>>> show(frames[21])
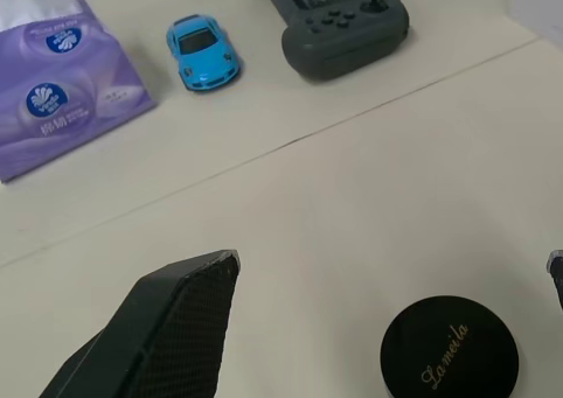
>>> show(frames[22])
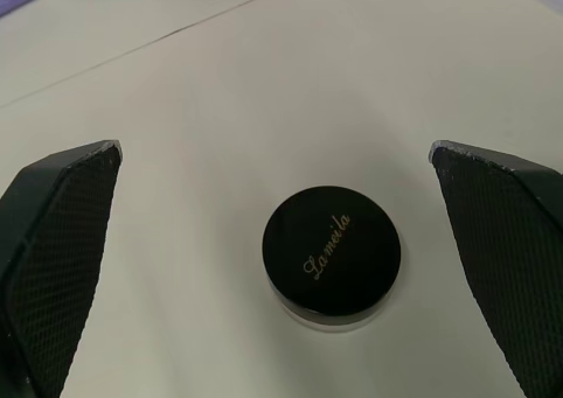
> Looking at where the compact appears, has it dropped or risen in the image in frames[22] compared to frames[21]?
risen
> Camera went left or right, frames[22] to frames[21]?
left
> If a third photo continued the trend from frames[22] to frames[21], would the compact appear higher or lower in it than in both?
lower
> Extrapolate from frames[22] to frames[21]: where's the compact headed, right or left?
right
